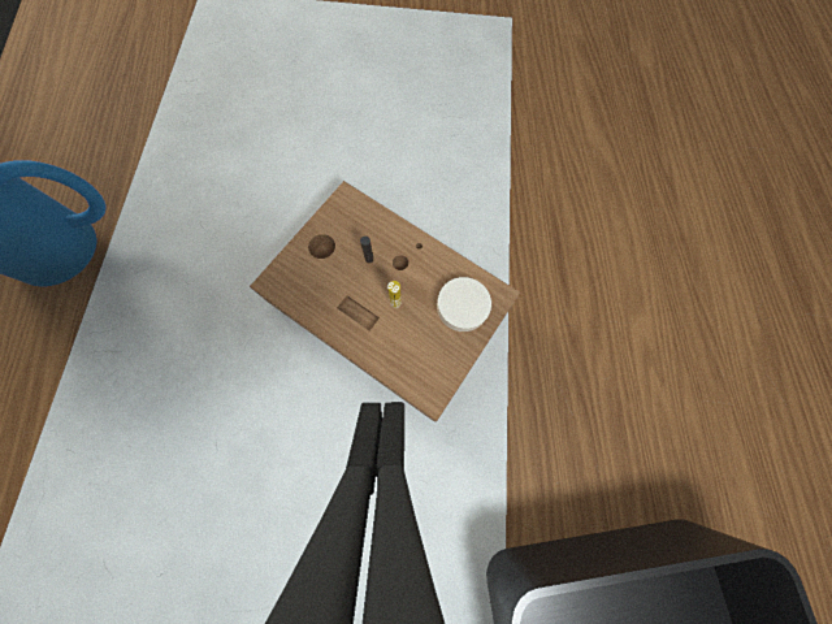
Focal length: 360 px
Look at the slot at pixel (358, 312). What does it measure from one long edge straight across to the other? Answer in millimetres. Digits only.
12
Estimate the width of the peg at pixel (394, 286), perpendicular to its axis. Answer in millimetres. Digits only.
8
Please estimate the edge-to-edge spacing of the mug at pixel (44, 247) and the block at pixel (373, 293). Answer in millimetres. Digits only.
131
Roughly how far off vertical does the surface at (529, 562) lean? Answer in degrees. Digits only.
0
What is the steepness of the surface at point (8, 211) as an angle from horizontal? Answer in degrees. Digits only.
90
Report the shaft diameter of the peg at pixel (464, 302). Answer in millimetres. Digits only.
37
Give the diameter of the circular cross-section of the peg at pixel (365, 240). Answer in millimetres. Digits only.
7
